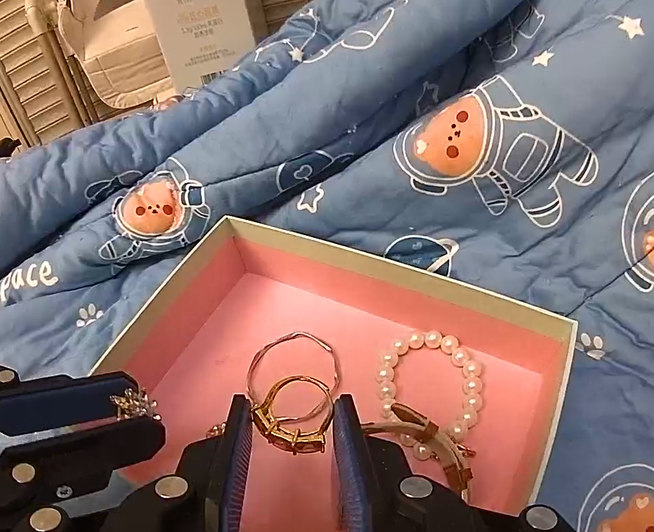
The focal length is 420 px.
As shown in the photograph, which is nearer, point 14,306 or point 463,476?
point 463,476

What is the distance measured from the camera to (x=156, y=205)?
0.884 feet

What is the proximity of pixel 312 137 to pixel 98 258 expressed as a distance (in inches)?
6.47

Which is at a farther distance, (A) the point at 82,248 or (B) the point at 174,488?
(A) the point at 82,248

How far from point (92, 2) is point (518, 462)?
1.376 metres

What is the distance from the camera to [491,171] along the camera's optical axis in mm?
215

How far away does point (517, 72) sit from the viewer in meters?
0.195

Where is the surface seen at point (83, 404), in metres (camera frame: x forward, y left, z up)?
(0.124, 0.084, -0.047)

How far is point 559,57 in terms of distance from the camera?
0.579 ft

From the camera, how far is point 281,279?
264mm

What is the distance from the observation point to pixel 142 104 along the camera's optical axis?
103.2cm

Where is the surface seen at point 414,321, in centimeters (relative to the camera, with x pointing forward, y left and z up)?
(22.7, -4.8, -3.0)

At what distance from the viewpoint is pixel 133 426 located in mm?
112

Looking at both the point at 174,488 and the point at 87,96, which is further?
the point at 87,96

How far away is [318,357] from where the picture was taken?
0.227m

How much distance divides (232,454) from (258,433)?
0.392 ft

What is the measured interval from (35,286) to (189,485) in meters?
0.253
